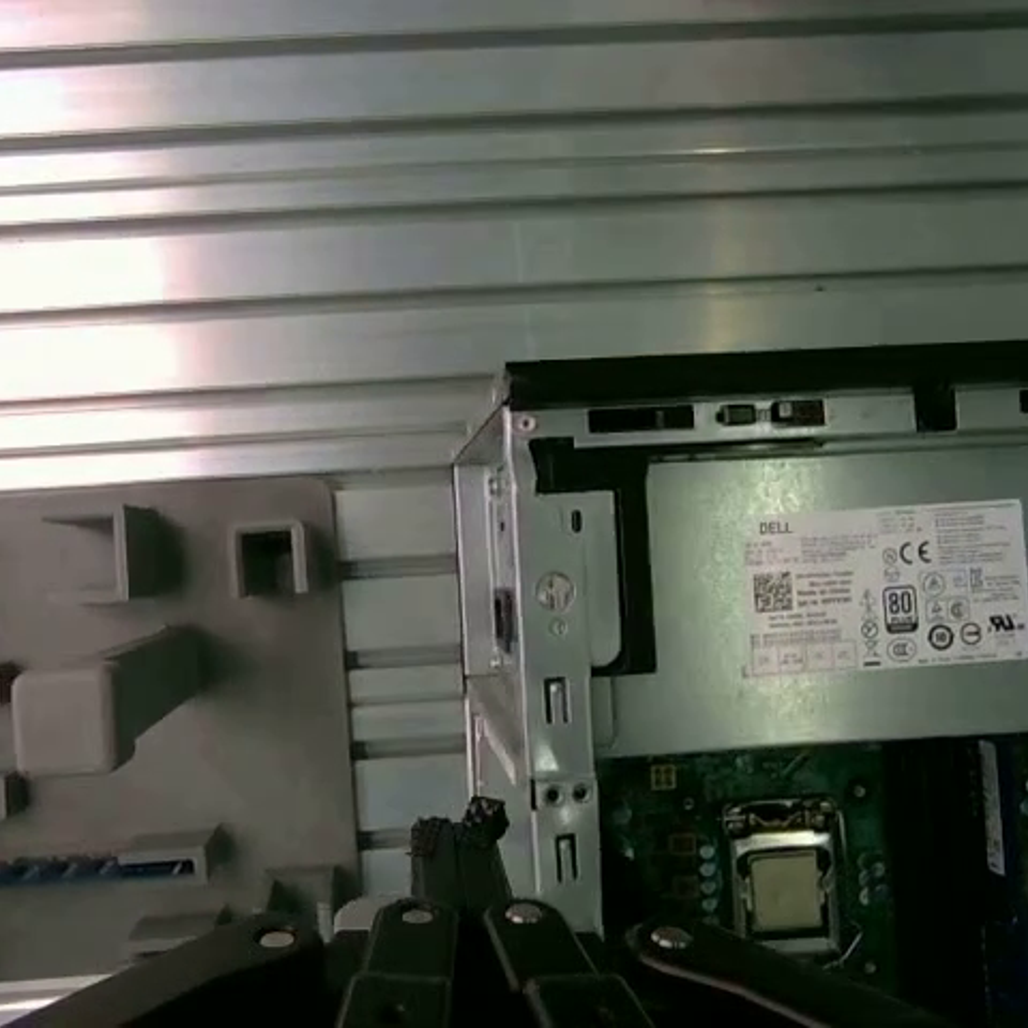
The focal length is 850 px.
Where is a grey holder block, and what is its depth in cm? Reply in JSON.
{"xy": [82, 718], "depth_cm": 22.8}
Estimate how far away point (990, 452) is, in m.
0.223
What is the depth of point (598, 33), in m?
0.385
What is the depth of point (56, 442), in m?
0.376
